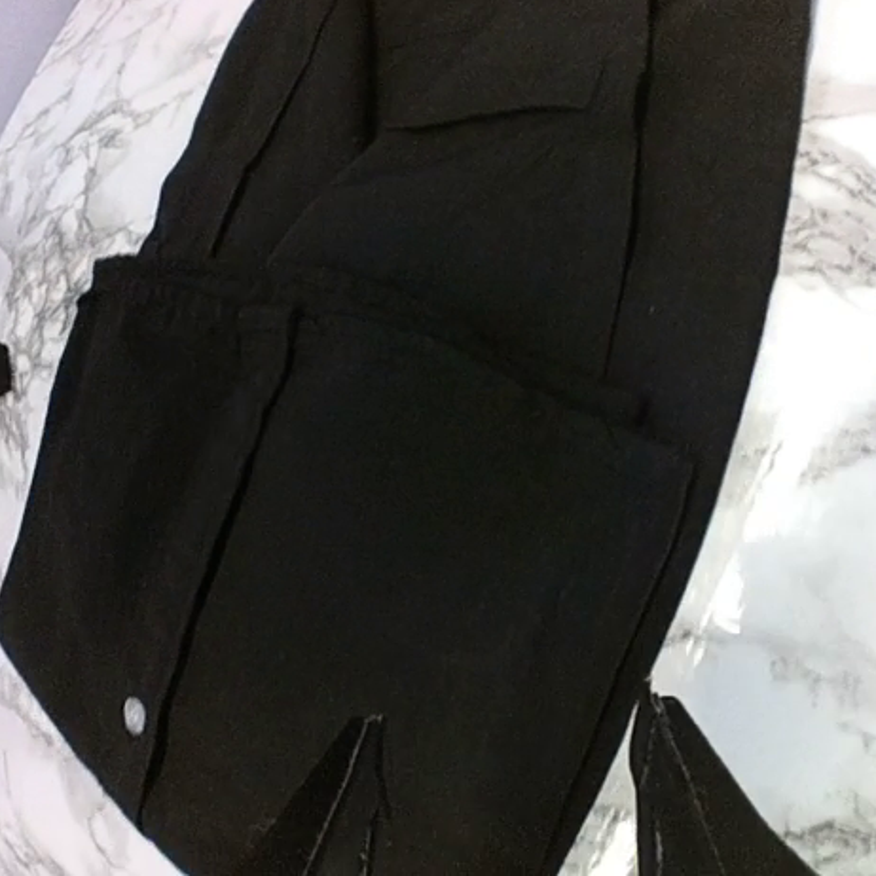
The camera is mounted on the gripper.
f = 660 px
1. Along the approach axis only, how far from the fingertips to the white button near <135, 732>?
6.6 cm.
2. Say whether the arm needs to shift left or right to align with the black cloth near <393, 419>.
Left.
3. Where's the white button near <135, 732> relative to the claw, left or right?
I'd say left.
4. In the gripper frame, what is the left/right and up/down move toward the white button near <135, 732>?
Move the gripper 13.1 cm left and 10.4 cm down.
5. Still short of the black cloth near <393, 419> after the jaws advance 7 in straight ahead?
No.
